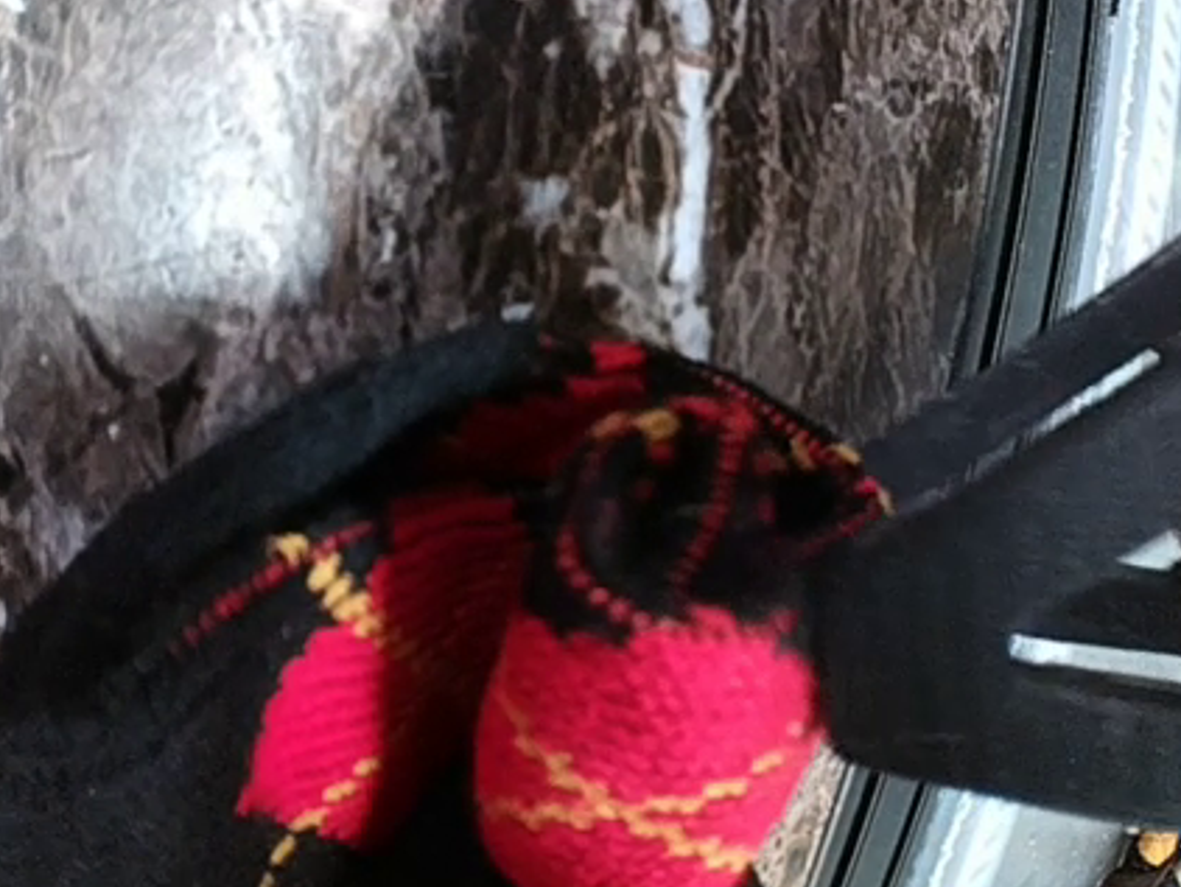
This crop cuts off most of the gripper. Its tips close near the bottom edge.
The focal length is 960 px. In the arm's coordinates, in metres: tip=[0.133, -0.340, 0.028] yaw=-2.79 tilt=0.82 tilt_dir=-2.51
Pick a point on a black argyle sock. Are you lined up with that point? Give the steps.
Black argyle sock: pixel (617, 731)
Where the gripper would land if lowered vertically: (542, 793)
Gap right in the picture: about -0.022 m (as if seen from straight overhead; perspective puts the point's pixel right of the landing spot)
Gap up in the picture: about 0.037 m
Picture right, in the arm's axes = (cos(yaw), sin(yaw)) = (cos(-2.79), sin(-2.79)) = (-0.939, -0.344)
Picture up, in the arm's axes = (-sin(yaw), cos(yaw)) = (0.344, -0.939)
Move = gap right * picture right + gap up * picture up = -0.022 * (-0.939, -0.344) + 0.037 * (0.344, -0.939) = (0.033, -0.027) m
Target = tip + move = (0.133, -0.340) + (0.033, -0.027) = (0.166, -0.367) m
Length of the move = sqrt(0.033^2 + (-0.027)^2) = 0.043 m
Lined up (within 0.02 m)? 0.043 >= 0.02, so no
